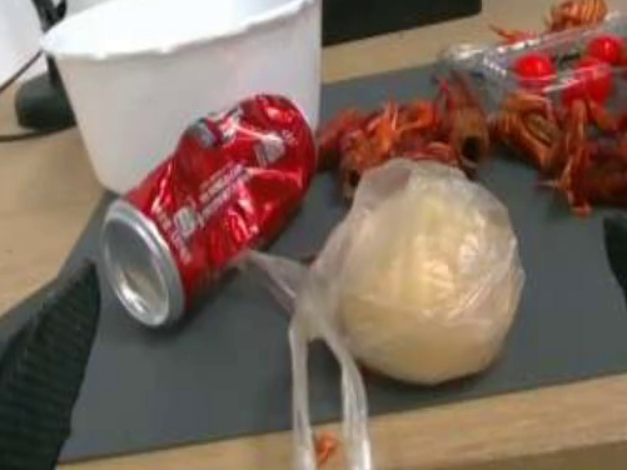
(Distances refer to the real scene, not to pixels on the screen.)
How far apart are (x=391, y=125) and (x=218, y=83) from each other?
0.401ft

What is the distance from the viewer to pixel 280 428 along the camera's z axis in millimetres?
247

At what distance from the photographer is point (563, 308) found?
27.3 cm

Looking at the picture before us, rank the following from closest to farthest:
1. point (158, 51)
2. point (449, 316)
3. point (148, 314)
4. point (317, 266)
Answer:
point (449, 316) → point (317, 266) → point (148, 314) → point (158, 51)

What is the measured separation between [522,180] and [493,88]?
0.303 feet

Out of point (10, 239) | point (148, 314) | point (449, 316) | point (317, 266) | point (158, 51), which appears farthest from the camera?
point (10, 239)

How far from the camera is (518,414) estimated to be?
23.1 cm

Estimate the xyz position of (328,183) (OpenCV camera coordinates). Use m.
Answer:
(0.010, -0.027, 0.416)

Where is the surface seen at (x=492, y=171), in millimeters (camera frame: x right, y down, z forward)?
(114, -31, 389)

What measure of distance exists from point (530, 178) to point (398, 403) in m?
0.179

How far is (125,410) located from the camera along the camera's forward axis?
0.881 ft

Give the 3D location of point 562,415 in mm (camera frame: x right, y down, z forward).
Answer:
(92, 50, 227)

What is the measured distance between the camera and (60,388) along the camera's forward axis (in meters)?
0.101

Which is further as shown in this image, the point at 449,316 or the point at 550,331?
the point at 550,331

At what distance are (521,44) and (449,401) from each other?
34.8 cm

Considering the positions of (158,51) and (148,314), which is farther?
(158,51)

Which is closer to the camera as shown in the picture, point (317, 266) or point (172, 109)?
point (317, 266)

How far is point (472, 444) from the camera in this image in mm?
223

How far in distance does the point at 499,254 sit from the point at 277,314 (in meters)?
0.115

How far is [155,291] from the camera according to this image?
0.968 ft

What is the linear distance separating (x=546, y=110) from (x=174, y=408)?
10.37 inches

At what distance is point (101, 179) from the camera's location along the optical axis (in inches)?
18.36

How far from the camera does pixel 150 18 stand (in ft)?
1.835
